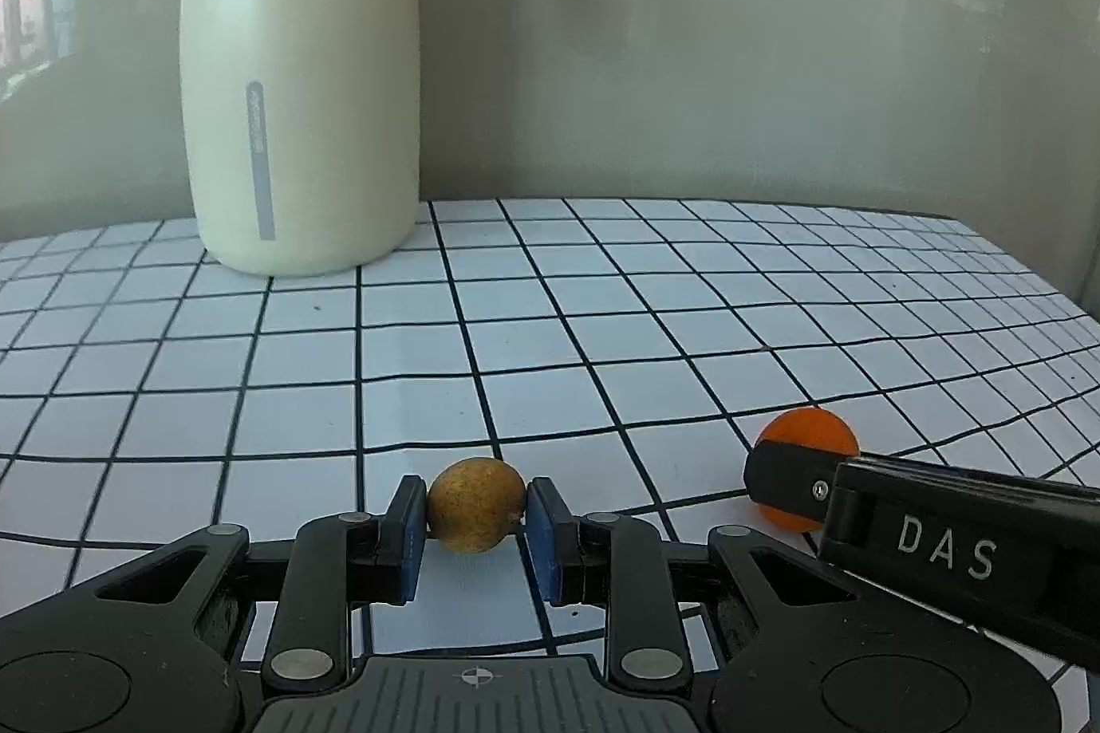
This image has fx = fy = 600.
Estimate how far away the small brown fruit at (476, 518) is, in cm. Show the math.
True size: about 2.3 cm
Edges: (476, 458), (476, 553)
Size in the image = 553 - 458 = 95 px
Depth = focal length * true size / size in the image = 600 * 2.3 / 95 = 14.5 cm
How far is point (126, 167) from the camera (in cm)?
36.9
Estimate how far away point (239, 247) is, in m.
0.29
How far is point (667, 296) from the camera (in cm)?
29.8
